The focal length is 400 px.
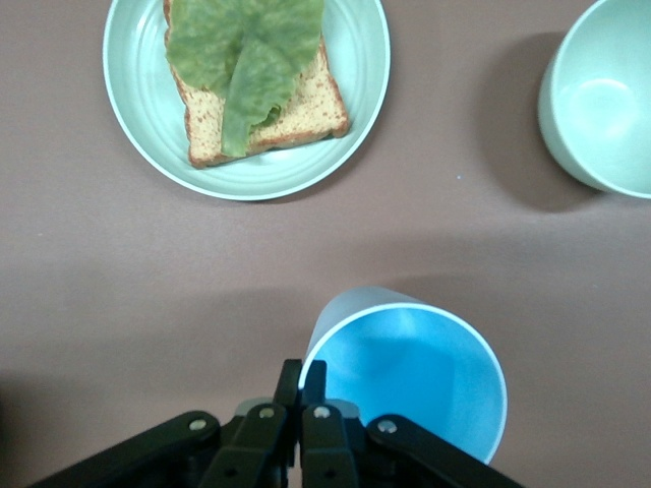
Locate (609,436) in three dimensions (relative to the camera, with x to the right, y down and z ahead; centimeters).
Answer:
(22.0, 14.7, 30.6)

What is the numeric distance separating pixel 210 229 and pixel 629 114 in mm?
322

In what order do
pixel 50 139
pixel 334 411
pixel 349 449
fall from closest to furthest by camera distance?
pixel 349 449 → pixel 334 411 → pixel 50 139

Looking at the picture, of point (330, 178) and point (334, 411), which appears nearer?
point (334, 411)

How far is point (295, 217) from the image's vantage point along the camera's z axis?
0.301 metres

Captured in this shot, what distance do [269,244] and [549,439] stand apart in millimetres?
267

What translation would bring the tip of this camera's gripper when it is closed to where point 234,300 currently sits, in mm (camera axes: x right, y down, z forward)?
(-62, -22, 139)

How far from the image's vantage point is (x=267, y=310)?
0.995ft

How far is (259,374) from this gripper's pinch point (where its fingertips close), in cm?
15.2

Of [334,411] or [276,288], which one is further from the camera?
[276,288]

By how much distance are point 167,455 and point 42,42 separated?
1.102 ft

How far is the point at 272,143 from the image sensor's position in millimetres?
280

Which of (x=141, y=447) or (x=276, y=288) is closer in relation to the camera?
(x=141, y=447)

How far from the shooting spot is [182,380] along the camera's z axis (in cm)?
30.6

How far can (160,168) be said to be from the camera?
0.271 meters

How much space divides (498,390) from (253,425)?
0.092m

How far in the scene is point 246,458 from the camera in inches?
3.55

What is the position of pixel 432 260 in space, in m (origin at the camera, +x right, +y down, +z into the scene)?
(0.080, 0.009, 0.301)

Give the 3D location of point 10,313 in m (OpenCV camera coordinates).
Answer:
(-0.247, 0.051, 0.303)

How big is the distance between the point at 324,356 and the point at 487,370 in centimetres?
9.6

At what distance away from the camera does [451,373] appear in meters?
0.178

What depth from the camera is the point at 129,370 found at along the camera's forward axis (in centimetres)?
30.5

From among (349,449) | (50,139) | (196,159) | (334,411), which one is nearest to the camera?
(349,449)

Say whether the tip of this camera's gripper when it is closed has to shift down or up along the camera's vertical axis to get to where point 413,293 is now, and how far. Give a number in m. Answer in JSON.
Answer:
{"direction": "up", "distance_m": 0.028}

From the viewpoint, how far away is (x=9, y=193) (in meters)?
0.300

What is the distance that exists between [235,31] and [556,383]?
1.155 feet

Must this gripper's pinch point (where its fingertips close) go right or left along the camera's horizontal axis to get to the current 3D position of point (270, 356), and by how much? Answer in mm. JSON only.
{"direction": "left", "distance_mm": 35}
